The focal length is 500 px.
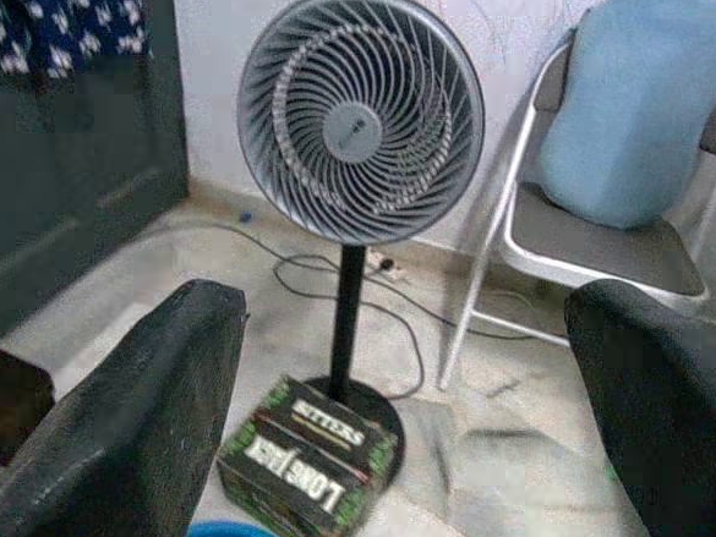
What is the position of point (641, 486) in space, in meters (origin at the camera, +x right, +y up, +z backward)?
(0.045, -0.034, -0.076)

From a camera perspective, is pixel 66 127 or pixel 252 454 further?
pixel 66 127

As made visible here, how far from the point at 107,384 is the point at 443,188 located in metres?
0.47

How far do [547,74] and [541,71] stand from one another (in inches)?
4.40

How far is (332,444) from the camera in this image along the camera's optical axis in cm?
77.1

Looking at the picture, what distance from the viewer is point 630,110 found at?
35.06 inches

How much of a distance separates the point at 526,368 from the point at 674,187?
48.6 centimetres

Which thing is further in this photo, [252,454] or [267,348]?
[267,348]

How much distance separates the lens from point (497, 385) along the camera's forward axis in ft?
3.51

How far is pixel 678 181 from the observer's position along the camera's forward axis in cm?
91.3

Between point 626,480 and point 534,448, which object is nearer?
point 626,480

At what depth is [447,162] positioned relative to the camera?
1.608ft

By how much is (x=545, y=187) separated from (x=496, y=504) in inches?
24.37

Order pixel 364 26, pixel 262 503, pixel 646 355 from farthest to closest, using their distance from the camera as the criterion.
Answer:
pixel 262 503, pixel 364 26, pixel 646 355

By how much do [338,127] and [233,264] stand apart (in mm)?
851

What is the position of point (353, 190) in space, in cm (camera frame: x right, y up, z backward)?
(-0.5, 8.4, -52.3)

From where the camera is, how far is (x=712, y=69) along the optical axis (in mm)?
853

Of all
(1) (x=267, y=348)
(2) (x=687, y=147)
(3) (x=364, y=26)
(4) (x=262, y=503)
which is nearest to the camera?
(3) (x=364, y=26)

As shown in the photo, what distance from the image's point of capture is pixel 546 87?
0.97 m

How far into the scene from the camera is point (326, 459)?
29.70 inches

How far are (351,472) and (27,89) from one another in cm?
88.7

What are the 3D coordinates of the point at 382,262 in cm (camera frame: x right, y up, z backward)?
(6.8, 1.8, -133.7)

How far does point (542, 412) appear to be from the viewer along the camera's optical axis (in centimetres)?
102.9
